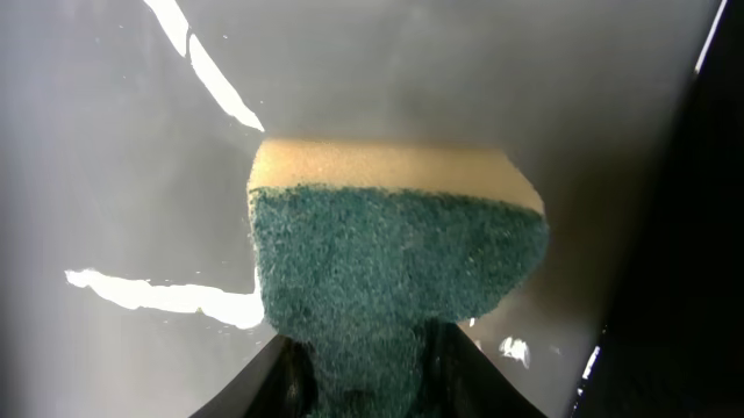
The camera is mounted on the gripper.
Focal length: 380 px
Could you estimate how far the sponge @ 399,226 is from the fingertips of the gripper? The gap is 39 mm.
